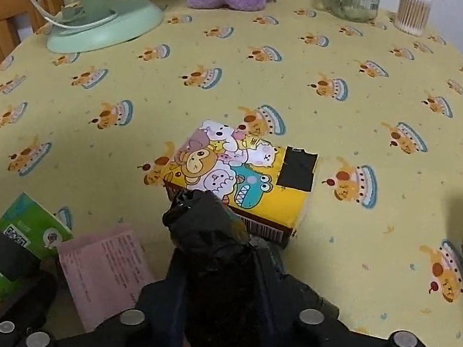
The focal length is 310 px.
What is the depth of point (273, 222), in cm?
14.0
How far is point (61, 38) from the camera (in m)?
0.341
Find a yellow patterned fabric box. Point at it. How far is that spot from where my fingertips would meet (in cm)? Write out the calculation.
Where the fingertips would meet: at (222, 265), depth ≈ 12.9 cm
Yellow patterned fabric box: at (262, 181), depth ≈ 15.2 cm
Ahead = object depth - fingertip depth = 15.2 - 12.9 = 2.3 cm
Right of the fingertips ≈ 2.0 cm
Down from the fingertips ≈ -3.6 cm
Straight-line distance = sqrt(ahead^2 + right^2 + down^2) = sqrt(2.3^2 + 2.0^2 + (-3.6)^2) = 4.7 cm
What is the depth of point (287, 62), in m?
0.292
